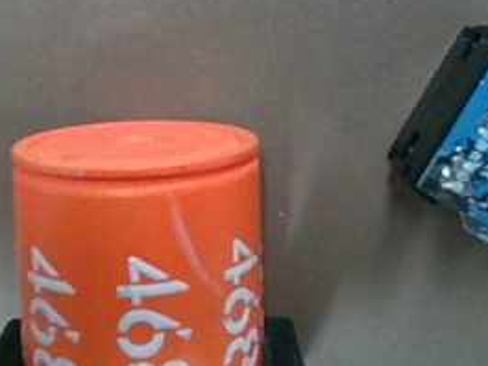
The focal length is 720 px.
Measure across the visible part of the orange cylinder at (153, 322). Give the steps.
Physical size ≈ 4.4 cm
Edges: (23, 325), (263, 320)
Size in pixels = sqrt((263 - 23)^2 + (325 - 320)^2) = 240 px
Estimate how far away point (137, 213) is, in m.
0.117
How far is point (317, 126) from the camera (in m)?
0.154
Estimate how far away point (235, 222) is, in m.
0.127
